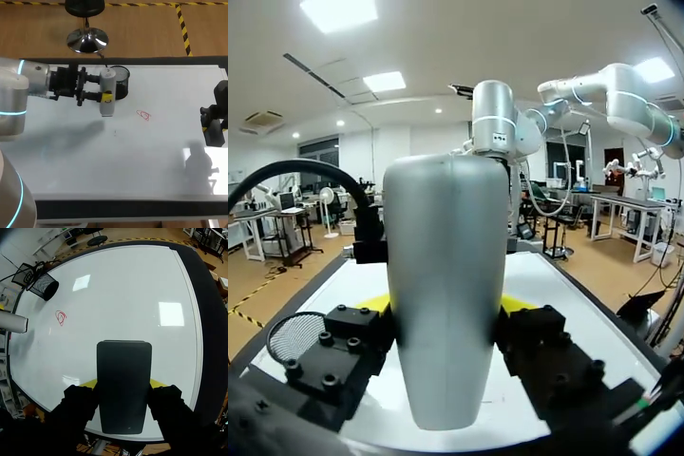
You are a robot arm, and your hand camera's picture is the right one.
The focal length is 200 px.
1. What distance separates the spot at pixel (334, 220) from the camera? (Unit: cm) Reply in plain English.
Along the camera's viewing axis, the spot at pixel (334, 220) is 414.4 cm out.
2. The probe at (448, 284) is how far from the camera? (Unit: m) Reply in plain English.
In camera coordinates, the probe at (448, 284) has a depth of 0.074 m.
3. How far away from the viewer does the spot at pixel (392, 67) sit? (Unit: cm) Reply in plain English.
The range from the camera to the spot at pixel (392, 67) is 201.7 cm.
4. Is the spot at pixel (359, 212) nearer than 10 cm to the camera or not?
Yes.
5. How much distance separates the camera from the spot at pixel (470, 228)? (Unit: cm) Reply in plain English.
The depth of the spot at pixel (470, 228) is 7.2 cm.
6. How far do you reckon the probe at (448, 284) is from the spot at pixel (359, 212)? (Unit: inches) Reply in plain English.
The distance separating the probe at (448, 284) and the spot at pixel (359, 212) is roughly 2.0 in.
